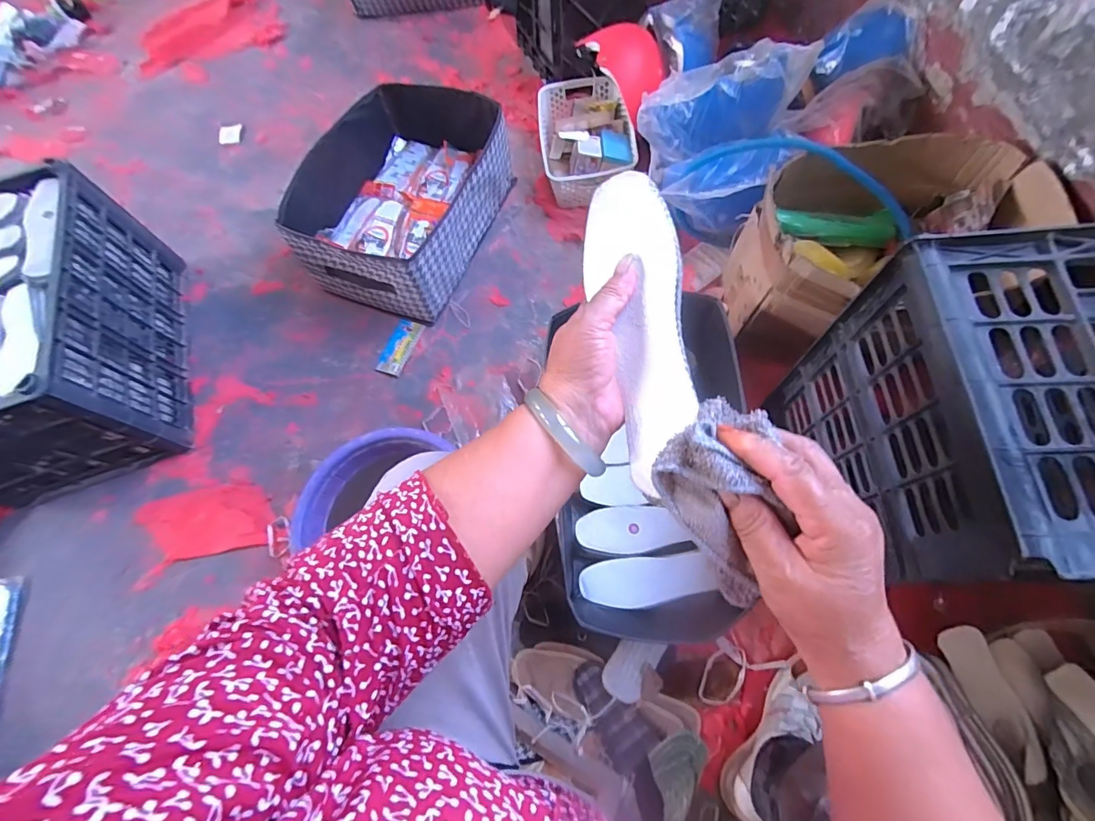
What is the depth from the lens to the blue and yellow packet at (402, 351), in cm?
95.3
